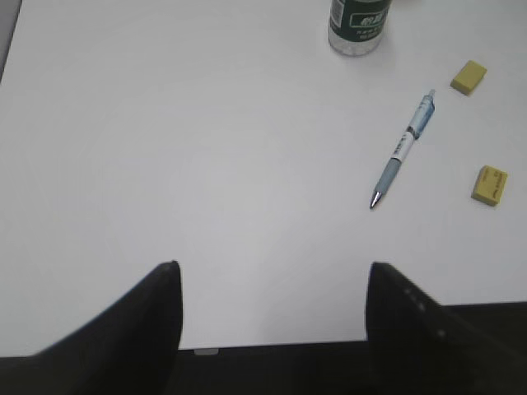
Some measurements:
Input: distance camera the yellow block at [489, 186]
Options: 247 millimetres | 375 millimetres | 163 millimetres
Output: 375 millimetres
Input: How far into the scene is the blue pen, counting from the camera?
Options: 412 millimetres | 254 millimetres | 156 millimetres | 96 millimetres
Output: 412 millimetres
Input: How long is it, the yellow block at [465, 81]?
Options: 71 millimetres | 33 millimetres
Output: 33 millimetres
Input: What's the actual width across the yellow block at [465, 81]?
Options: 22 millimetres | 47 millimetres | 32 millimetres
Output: 22 millimetres
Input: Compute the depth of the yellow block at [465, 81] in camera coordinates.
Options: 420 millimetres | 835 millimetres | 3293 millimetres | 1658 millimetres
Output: 420 millimetres
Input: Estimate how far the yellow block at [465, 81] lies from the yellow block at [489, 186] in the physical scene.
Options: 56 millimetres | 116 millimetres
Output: 116 millimetres
